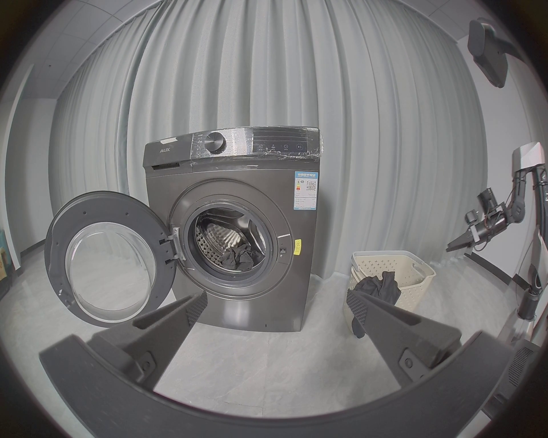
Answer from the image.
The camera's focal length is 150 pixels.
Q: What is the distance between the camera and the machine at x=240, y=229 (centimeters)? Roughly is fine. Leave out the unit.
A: 78
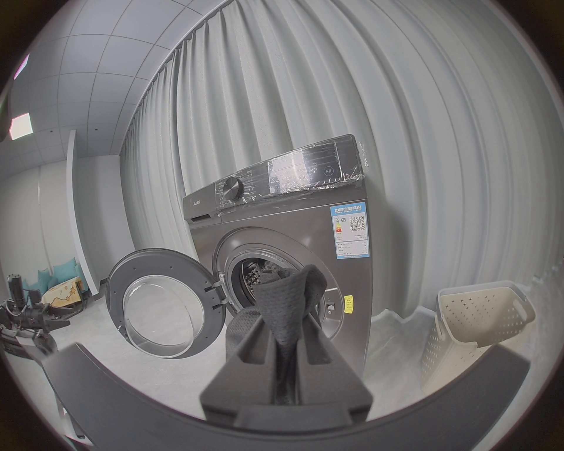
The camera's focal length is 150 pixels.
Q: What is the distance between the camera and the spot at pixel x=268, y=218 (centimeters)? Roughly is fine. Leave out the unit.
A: 36
